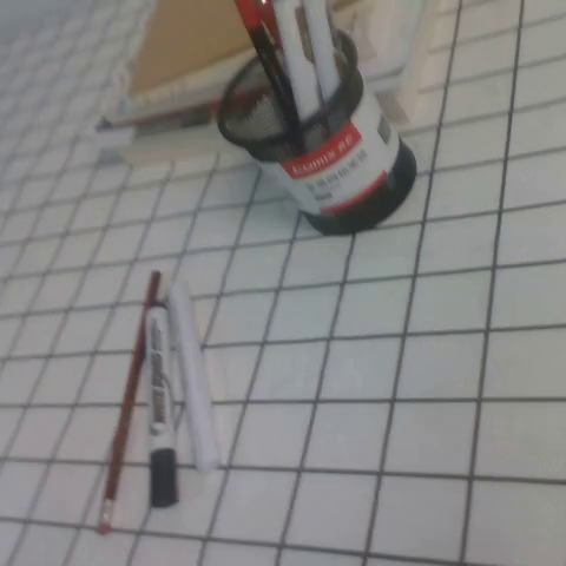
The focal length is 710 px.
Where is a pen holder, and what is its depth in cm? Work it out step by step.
Pixel: (322, 142)
Endpoints: (262, 170), (379, 107)
Apparent size = sqrt((379 - 262)**2 + (170 - 107)**2) = 133 px
True size ~ 7.7 cm
Distance = focal length * true size / apparent size = 710 * 7.7 / 133 = 41.1 cm
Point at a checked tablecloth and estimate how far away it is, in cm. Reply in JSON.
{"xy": [531, 295], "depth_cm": 37.7}
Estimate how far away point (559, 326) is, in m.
0.361
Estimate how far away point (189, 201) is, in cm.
55.7
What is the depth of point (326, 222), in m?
0.452
